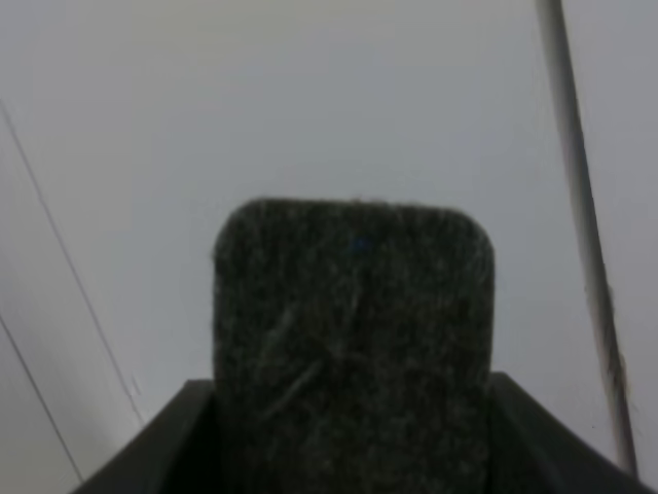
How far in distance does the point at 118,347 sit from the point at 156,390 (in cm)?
4.5

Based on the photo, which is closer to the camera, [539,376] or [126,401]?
[539,376]

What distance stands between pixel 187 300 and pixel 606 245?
0.880 ft

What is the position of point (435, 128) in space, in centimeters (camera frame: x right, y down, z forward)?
(5.3, -6.0, 30.1)

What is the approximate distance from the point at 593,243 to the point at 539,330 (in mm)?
57

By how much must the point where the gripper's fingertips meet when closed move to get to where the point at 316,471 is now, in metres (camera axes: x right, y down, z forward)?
(-0.006, 0.003, -0.024)

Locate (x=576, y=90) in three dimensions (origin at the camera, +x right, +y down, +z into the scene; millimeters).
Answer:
(106, -69, 267)

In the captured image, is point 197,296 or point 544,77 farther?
point 197,296

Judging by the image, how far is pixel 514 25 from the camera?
0.268 m

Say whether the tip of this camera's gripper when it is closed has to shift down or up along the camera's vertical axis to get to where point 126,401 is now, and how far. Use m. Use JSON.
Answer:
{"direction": "down", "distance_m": 0.093}

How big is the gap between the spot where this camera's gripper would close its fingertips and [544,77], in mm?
205

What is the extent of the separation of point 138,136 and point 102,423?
10.96 inches

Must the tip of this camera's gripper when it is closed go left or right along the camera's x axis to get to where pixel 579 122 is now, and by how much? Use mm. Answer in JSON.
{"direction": "right", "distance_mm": 105}

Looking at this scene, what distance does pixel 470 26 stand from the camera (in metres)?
0.276

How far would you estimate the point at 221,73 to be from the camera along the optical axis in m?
0.342

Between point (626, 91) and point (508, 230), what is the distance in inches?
3.19

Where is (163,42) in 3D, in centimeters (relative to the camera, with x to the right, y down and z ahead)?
(-9.2, -11.7, 35.1)

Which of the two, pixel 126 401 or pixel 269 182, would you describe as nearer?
pixel 269 182

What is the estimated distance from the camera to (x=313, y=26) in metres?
0.308

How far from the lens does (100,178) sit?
416mm

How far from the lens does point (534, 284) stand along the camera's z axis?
31.3 centimetres

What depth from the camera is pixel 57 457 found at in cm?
58.8

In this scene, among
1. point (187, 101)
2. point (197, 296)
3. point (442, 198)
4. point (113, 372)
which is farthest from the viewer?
point (113, 372)

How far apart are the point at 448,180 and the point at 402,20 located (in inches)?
3.10

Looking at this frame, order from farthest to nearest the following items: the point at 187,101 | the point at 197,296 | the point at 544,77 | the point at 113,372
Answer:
1. the point at 113,372
2. the point at 197,296
3. the point at 187,101
4. the point at 544,77

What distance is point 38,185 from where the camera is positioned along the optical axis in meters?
0.446

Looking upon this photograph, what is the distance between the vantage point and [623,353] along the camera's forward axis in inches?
12.07
